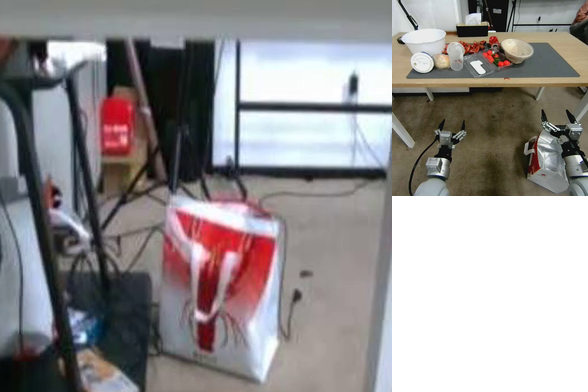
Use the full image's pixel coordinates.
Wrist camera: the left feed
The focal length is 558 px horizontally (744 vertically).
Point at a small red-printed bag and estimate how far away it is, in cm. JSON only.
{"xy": [222, 285], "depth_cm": 135.1}
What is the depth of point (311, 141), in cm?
302.7
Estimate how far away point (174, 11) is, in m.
0.259
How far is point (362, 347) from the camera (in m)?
1.554
